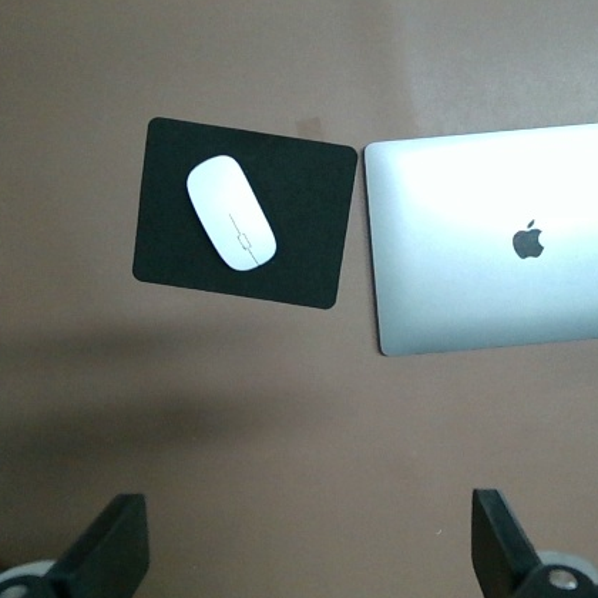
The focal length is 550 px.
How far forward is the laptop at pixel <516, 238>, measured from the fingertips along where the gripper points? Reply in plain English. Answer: Projected onto the approach axis, the distance from the fingertips to the laptop at pixel <516, 238> comes to 38.7 centimetres.
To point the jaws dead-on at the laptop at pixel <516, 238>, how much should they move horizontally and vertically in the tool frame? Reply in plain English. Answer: The end effector points straight at the laptop at pixel <516, 238> after shifting 17.5 centimetres to the right and 8.5 centimetres up.
